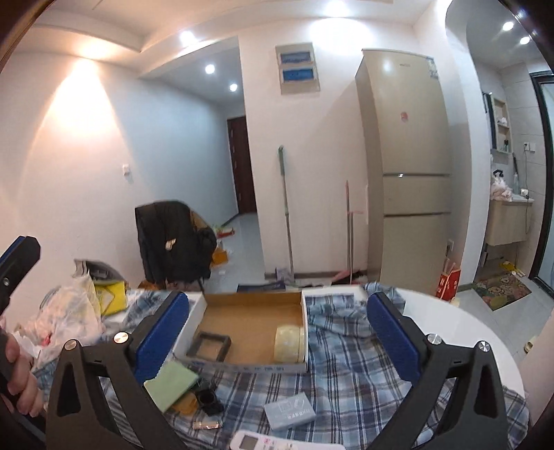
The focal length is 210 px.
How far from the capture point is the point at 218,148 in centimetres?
378.0

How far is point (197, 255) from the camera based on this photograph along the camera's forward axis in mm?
1531

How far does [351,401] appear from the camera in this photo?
0.225 metres

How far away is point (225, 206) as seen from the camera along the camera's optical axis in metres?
4.059

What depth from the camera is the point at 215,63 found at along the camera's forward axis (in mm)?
1909

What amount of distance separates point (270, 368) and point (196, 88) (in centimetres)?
358.2

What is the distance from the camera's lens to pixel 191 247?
4.907ft

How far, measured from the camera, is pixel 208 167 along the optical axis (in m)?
3.438

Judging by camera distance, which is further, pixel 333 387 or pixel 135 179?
pixel 135 179

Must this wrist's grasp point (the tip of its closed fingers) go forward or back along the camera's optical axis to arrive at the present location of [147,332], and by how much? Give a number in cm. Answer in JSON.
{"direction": "back", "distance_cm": 6.2}

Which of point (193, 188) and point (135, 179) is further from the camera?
point (193, 188)

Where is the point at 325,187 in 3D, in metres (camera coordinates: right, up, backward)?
(0.395, 0.346, -1.646)

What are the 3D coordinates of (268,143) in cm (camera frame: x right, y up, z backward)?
(-6.2, 70.9, -163.0)

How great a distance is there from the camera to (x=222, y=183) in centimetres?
396.7

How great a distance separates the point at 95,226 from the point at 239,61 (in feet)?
7.882

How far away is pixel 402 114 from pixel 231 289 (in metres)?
1.916

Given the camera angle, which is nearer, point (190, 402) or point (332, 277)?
point (190, 402)

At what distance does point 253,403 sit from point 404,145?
133.0 centimetres

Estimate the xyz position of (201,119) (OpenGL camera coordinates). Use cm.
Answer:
(-127.1, 189.0, -311.0)

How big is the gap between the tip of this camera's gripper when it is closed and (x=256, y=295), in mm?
350

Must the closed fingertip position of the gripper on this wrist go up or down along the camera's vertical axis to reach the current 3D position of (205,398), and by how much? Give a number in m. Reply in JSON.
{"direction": "down", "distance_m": 0.208}

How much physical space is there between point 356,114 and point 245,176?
10.702 feet

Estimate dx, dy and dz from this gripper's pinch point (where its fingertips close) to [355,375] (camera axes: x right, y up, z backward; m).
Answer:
(0.123, -0.190, -0.131)

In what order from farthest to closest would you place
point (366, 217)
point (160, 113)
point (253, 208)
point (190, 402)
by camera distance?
point (253, 208), point (160, 113), point (366, 217), point (190, 402)

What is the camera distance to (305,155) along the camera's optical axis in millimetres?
1603

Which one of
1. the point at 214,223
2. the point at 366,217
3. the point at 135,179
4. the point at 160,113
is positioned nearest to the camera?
the point at 366,217

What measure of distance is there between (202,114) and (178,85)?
82.8cm
